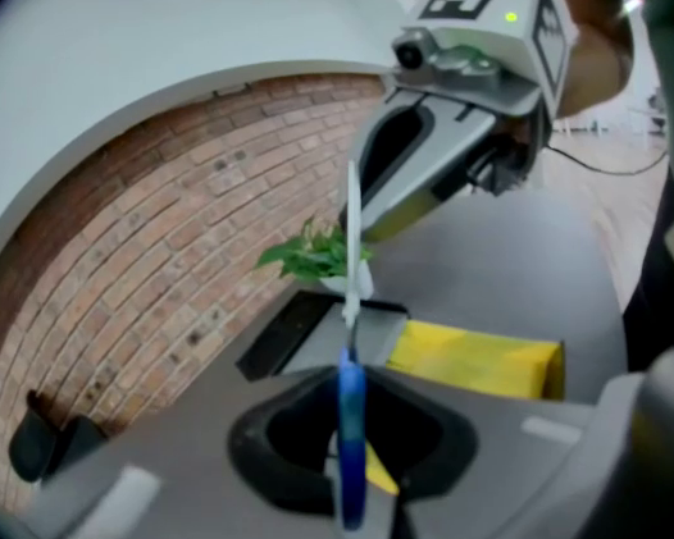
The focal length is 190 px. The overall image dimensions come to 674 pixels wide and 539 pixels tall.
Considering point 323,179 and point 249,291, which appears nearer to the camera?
point 249,291

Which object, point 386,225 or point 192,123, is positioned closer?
point 386,225

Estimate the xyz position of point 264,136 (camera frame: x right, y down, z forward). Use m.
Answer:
(-0.248, -0.450, 0.561)

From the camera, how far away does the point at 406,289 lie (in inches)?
14.69

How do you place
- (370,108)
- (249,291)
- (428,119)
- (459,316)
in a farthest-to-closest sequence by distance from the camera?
(370,108)
(249,291)
(459,316)
(428,119)

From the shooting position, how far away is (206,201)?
483 mm

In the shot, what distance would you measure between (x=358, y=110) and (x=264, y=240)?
80.4 centimetres

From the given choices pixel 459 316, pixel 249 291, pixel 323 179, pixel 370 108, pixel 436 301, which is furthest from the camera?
pixel 370 108

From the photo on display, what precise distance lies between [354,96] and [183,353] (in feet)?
4.205

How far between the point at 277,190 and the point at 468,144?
25.31 inches

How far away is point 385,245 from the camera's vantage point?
1.820ft

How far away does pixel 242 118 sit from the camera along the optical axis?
1.653ft

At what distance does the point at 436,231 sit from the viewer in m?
0.488

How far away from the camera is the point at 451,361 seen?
0.710 feet

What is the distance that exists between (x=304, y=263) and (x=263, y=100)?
63.9cm

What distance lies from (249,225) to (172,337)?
15.84 inches

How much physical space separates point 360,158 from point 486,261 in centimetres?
35.0

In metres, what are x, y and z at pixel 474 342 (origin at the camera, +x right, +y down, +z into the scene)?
(0.168, 0.090, 0.196)

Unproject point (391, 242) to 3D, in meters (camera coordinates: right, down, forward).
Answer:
(0.159, -0.080, 0.550)

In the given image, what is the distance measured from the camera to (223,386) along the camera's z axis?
40.0 centimetres

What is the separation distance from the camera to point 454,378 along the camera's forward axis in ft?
0.657

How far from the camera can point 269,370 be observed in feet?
0.866

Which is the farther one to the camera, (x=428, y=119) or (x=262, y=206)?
(x=262, y=206)
